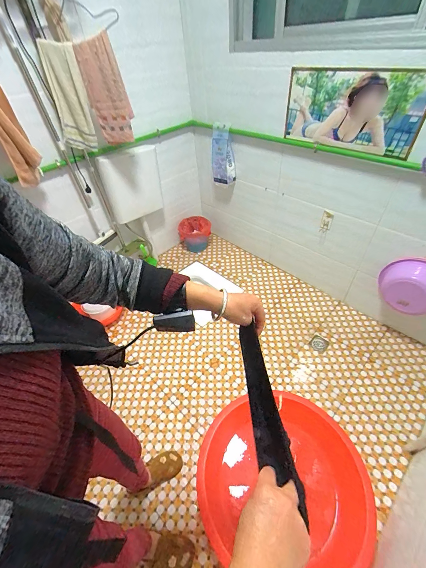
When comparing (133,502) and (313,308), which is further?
(313,308)

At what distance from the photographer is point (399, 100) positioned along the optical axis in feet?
3.098

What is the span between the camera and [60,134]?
122.5 centimetres

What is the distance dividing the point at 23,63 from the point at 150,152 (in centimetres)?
65.0

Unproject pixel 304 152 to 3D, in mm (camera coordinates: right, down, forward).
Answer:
(463, -669, 1271)

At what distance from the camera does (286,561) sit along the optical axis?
0.867 feet

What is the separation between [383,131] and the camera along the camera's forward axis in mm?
997

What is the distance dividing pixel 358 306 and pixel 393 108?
1.053m

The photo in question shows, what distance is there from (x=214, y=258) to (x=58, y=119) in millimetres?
1251

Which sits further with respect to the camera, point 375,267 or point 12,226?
point 375,267

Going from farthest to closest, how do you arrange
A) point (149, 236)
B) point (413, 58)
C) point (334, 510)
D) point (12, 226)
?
point (149, 236) > point (334, 510) > point (413, 58) > point (12, 226)

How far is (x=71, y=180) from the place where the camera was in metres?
1.397

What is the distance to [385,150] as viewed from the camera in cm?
103.6

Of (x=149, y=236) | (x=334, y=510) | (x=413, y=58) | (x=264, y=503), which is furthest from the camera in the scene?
(x=149, y=236)

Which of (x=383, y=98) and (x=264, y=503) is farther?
(x=383, y=98)

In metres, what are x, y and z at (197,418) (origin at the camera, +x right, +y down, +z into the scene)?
(-0.074, 0.646, 1.209)

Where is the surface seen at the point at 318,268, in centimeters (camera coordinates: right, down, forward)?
(70.6, -10.4, 167.3)

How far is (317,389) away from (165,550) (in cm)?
88.9

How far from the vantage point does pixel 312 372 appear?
1.339m

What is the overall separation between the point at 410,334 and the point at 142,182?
1835 mm

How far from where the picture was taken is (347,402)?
47.95 inches

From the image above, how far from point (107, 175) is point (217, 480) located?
63.48 inches

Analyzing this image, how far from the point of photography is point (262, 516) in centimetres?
28.9
